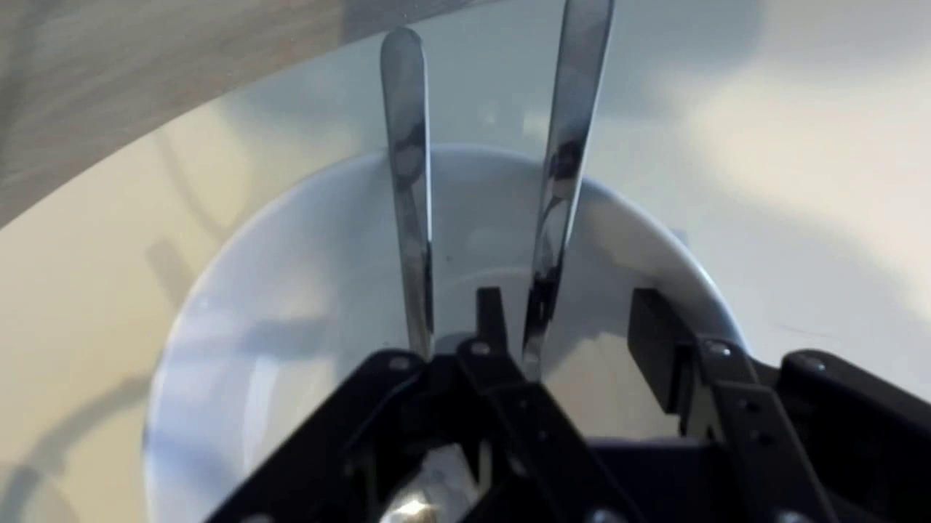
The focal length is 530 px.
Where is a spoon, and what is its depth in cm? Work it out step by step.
Position in the image: (413, 195)
Endpoints: (393, 193), (431, 190)
Size in the image = sqrt((431 - 393)^2 + (193 - 190)^2) = 38 px
Physical size ≈ 1.1 cm
Distance = focal length * physical size / size in the image = 530 * 1.1 / 38 = 15.3 cm
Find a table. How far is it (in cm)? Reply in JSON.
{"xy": [94, 240], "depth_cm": 22.4}
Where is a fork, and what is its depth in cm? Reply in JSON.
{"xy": [561, 175], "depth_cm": 14.0}
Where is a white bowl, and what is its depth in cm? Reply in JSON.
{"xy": [225, 313], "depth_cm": 15.5}
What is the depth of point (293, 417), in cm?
17.9
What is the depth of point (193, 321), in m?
0.148
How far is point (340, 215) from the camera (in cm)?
16.1
